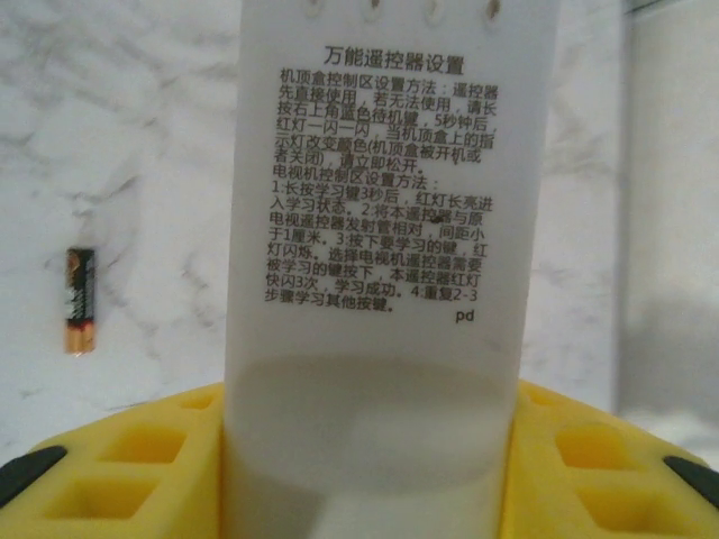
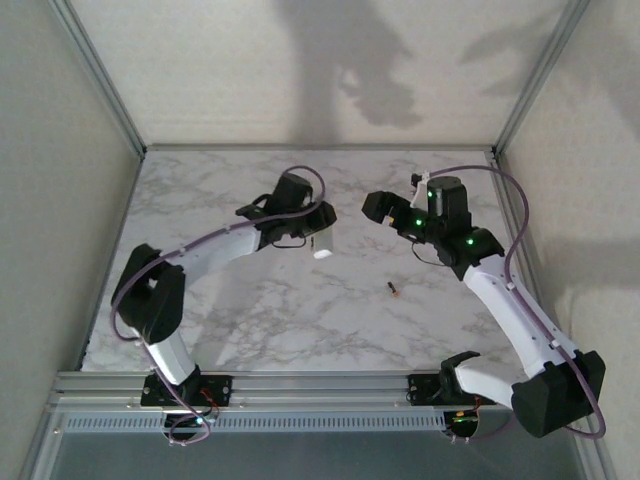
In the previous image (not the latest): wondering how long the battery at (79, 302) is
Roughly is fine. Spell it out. Four centimetres.
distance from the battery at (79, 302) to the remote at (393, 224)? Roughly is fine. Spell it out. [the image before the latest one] Seventeen centimetres.
